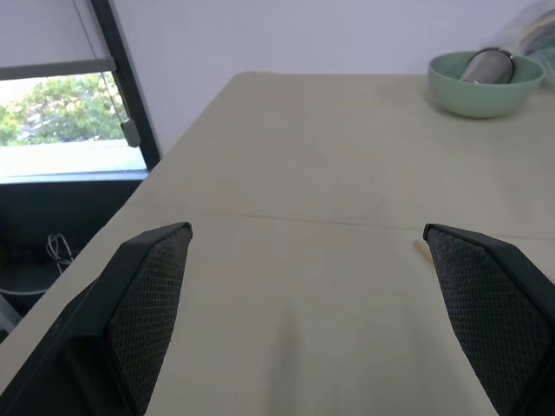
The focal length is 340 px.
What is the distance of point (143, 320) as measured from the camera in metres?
0.068

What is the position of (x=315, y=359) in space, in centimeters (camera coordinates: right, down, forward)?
(2.3, 9.2, 20.9)

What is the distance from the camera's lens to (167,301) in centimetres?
8.0

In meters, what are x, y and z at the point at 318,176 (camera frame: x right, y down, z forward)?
(0.045, -0.037, 0.373)

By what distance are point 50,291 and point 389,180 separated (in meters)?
0.326

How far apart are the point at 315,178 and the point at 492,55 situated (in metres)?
0.326

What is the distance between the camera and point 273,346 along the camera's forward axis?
0.719ft

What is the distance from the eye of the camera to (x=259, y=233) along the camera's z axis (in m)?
0.309

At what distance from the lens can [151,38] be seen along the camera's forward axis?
33.59 inches

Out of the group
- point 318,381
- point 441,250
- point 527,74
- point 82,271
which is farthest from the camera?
point 527,74

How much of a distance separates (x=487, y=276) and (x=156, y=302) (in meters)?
0.072

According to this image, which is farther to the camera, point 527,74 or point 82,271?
point 527,74

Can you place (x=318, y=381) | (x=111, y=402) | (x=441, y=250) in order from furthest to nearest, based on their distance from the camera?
(x=318, y=381) > (x=441, y=250) > (x=111, y=402)

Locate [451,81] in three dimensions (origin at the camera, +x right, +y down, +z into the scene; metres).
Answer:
(0.219, -0.163, 0.428)

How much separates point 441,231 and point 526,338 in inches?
1.50

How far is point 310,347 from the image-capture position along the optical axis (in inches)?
8.47

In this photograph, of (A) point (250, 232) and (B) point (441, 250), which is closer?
(B) point (441, 250)

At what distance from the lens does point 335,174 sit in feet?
1.223

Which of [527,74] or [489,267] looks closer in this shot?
[489,267]

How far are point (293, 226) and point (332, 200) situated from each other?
0.053m

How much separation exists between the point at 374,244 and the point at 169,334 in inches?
8.99

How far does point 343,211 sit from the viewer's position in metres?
0.323

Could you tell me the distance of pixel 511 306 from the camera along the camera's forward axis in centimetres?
6.6
